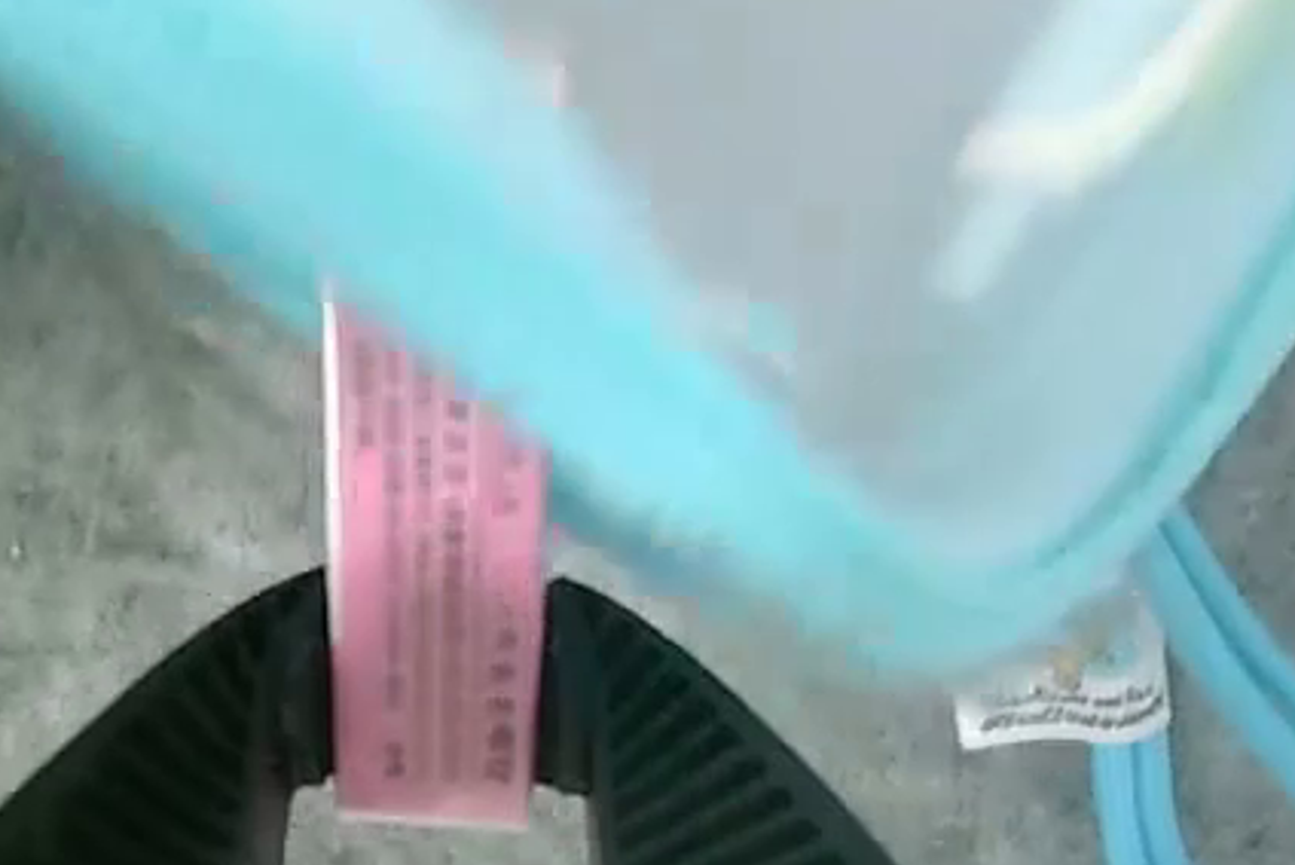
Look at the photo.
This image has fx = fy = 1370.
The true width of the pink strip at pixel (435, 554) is 1.9 centimeters.
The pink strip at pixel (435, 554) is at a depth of 11.7 centimeters.
